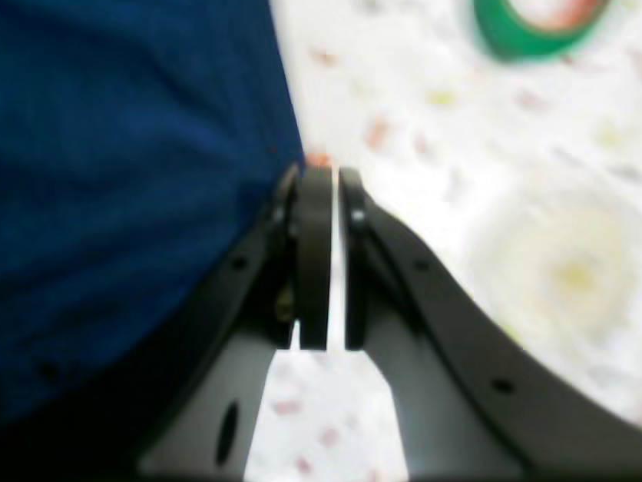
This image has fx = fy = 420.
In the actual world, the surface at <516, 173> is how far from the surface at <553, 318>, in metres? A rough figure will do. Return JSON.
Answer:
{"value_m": 0.07}
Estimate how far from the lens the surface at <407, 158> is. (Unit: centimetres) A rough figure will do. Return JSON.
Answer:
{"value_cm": 16}
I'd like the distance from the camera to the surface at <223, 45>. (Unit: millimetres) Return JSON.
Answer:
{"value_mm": 133}
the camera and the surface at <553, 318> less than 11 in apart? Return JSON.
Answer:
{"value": true}
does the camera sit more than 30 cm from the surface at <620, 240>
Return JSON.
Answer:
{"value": false}
